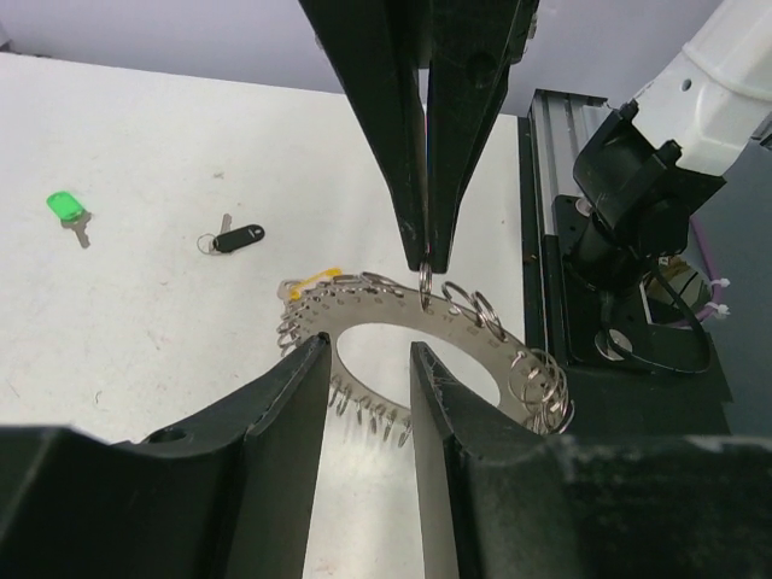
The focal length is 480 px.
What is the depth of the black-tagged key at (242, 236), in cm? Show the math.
Physical size ~ 4.8 cm
Edges: (212, 247), (263, 230)
Size in the image = sqrt((263 - 212)**2 + (247 - 230)**2) = 54 px
Distance from the camera = focal length * physical size / size in the image = 480 * 4.8 / 54 = 42.7 cm
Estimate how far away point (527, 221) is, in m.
0.484
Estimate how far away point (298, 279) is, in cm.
41.9
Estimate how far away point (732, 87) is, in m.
0.265
